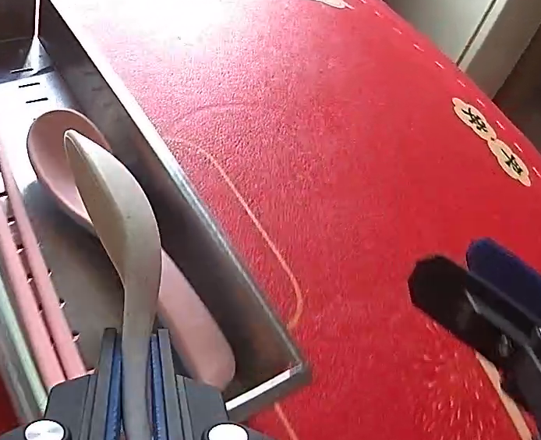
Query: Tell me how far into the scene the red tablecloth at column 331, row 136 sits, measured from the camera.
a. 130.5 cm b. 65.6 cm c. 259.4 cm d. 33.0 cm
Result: d.
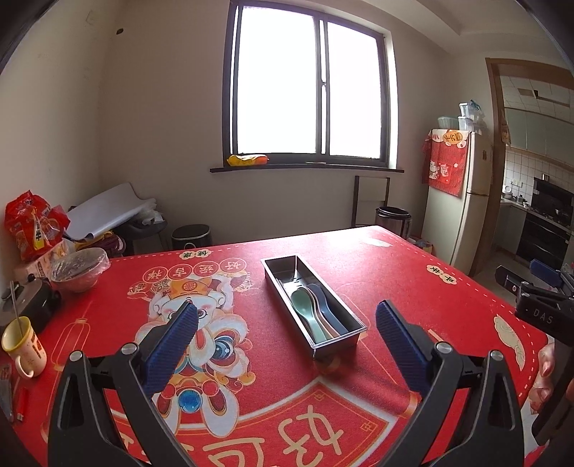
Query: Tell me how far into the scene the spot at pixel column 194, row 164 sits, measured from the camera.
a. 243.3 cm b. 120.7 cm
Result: b.
